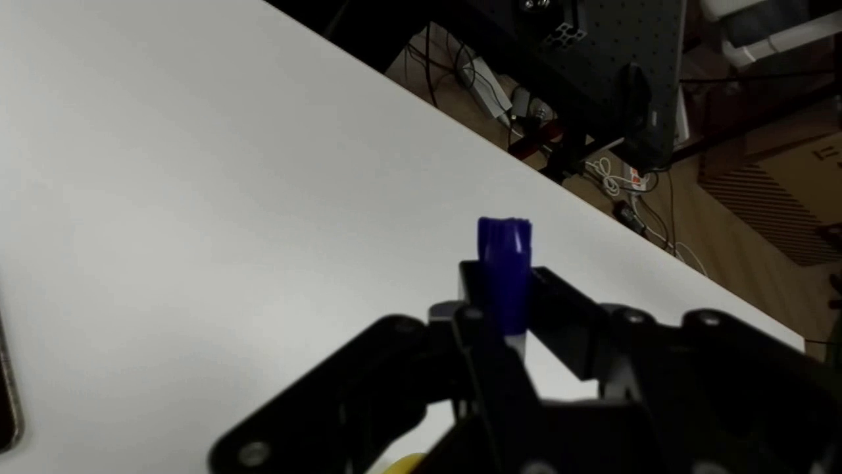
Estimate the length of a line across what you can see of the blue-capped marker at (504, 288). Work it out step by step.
Real size ≈ 1.4 cm
Edges: (485, 288), (528, 288)
Size in pixels = 528 - 485 = 43 px
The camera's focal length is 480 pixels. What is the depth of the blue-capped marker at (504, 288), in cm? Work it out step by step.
Distance from the camera = focal length * real size / size in pixels = 480 * 1.4 / 43 = 15.6 cm
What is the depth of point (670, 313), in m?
0.552
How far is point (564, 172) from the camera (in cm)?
55.2
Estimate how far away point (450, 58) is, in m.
1.465
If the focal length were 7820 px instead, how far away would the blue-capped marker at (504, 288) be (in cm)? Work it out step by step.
Distance from the camera = focal length * real size / size in pixels = 7820 * 1.4 / 43 = 254.6 cm
